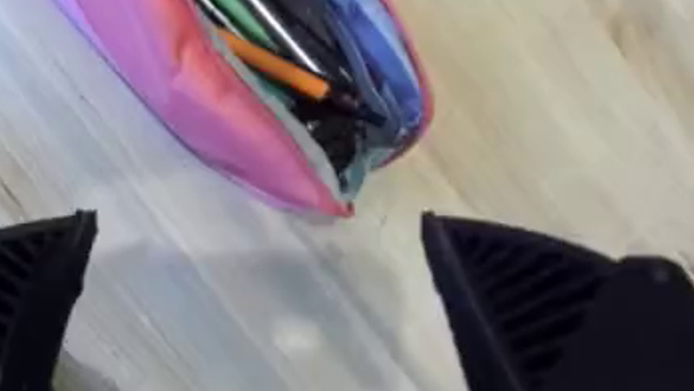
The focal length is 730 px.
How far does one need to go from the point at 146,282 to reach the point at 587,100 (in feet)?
0.925

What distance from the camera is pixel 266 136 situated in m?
0.327

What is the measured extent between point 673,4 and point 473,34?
13.2cm

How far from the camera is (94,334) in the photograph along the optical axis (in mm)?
383

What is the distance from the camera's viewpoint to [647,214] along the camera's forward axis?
471mm

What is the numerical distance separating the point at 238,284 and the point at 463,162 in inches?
5.88

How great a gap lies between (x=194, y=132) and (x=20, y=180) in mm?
106

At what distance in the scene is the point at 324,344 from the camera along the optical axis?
41.8 cm

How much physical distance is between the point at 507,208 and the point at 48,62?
275 millimetres

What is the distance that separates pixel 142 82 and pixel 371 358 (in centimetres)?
20.2

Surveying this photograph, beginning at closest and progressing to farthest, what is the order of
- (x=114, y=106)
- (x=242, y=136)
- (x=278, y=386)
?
1. (x=242, y=136)
2. (x=114, y=106)
3. (x=278, y=386)

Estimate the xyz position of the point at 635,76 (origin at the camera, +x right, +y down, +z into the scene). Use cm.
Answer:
(17.3, -7.3, 46.8)

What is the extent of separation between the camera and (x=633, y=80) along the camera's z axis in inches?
18.41

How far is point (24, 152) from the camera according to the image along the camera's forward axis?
1.217ft

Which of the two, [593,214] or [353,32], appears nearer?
[353,32]

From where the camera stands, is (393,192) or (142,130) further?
(393,192)

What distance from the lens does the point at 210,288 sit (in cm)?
40.0

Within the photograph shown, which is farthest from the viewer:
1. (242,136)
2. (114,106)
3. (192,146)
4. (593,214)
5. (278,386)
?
(593,214)

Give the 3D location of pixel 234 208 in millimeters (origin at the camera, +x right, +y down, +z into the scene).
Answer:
(-63, 7, 403)

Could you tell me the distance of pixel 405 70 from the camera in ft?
1.116

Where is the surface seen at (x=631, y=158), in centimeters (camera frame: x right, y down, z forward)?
(17.0, -2.3, 46.8)

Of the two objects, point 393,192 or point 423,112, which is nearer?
point 423,112

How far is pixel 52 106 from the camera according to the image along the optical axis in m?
0.374
